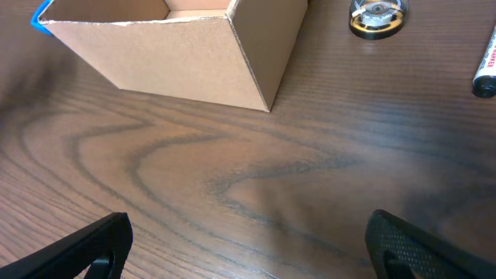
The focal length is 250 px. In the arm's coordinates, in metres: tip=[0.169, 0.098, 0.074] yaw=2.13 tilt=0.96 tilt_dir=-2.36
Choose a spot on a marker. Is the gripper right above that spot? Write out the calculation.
Marker: pixel (484, 80)
Going straight down, the gripper lands at: (286, 249)
Error right in the image ≈ 0.141 m
Error up in the image ≈ 0.099 m
Image right, in the arm's axes = (cos(yaw), sin(yaw)) = (cos(2.13), sin(2.13)) = (-0.531, 0.848)
Image up, in the arm's axes = (-sin(yaw), cos(yaw)) = (-0.848, -0.531)
Move = error right × image right + error up × image up = 0.141 × (-0.531, 0.848) + 0.099 × (-0.848, -0.531) = (-0.159, 0.067) m
Target = tip + move = (0.169, 0.098) + (-0.159, 0.067) = (0.010, 0.165) m
Length of the move = √((-0.159)² + 0.067²) = 0.173 m
Lined up (within 0.02 m)? 0.173 ≥ 0.02, so no
